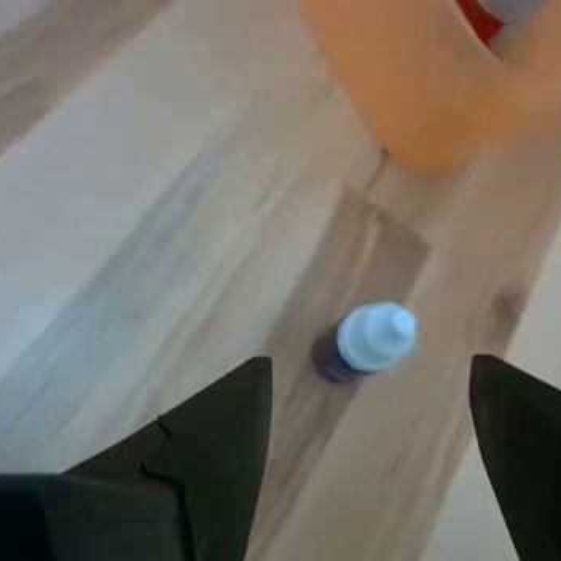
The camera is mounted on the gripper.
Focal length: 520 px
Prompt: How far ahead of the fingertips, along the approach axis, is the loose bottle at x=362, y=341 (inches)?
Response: 1.1

